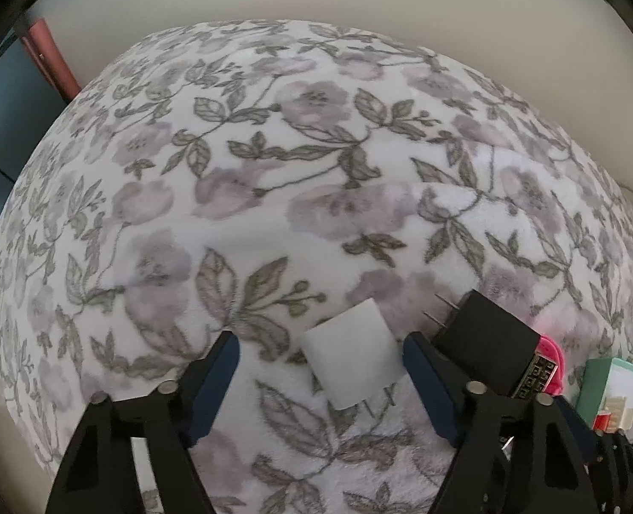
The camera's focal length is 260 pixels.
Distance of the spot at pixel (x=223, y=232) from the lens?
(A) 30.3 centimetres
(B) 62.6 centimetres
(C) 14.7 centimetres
C
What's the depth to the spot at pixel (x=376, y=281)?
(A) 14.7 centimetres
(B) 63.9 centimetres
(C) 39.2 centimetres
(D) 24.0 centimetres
A
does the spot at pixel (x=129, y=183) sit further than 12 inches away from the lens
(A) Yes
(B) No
B
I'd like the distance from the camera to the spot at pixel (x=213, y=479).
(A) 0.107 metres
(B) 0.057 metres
A
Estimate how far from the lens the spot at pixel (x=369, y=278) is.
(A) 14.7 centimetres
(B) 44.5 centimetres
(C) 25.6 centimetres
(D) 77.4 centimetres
A
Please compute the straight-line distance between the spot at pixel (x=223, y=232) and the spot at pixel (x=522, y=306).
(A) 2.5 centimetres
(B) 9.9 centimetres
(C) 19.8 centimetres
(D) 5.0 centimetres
C
